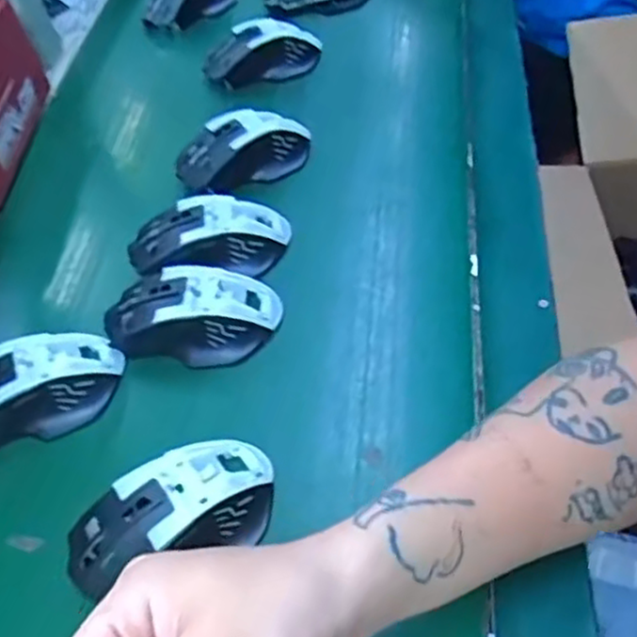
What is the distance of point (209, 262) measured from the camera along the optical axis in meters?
0.506

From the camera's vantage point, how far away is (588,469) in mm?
309

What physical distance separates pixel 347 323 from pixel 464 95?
27.6 cm

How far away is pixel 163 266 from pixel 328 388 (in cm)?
15.0

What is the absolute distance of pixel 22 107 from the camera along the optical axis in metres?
0.676

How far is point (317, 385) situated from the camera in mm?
454

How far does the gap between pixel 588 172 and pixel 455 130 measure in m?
0.229

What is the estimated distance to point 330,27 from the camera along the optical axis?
0.741 metres

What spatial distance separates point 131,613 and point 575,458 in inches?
7.76

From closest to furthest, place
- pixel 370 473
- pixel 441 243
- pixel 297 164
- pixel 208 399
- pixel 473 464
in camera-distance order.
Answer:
pixel 473 464
pixel 370 473
pixel 208 399
pixel 441 243
pixel 297 164

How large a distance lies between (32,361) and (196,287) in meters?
0.111

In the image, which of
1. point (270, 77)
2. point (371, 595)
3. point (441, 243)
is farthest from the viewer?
point (270, 77)

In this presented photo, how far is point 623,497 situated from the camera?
31.5 centimetres

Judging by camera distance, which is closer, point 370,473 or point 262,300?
point 370,473

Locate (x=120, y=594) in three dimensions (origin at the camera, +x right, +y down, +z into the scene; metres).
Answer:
(-0.070, 0.098, 0.249)

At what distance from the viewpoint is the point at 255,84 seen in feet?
2.226

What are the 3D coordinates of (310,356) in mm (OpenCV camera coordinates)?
(-5, 25, 472)

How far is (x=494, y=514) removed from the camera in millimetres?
294

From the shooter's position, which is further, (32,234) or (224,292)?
(32,234)

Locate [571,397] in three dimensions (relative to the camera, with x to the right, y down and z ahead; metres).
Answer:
(0.120, 0.037, 0.326)

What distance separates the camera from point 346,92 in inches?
26.85

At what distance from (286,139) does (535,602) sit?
16.00 inches

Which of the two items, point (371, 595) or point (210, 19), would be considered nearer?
point (371, 595)
